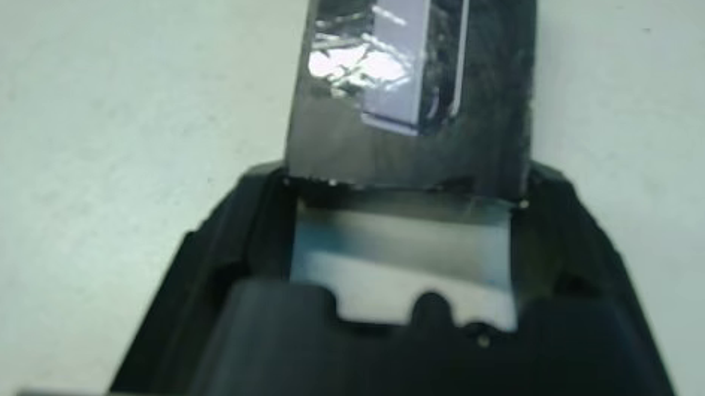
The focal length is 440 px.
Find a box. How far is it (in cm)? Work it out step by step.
Position in the image: (414, 94)
Edge pixels: (309, 13), (534, 26)
Apparent span = √((534 - 309)² + (26 - 13)²) = 225 px
Physical span ≈ 5.5 cm
Distance = focal length × physical span / apparent span = 440 × 5.5 / 225 = 10.8 cm
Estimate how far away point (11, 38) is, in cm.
15.1
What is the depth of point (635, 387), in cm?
5.1
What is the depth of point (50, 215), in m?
0.127
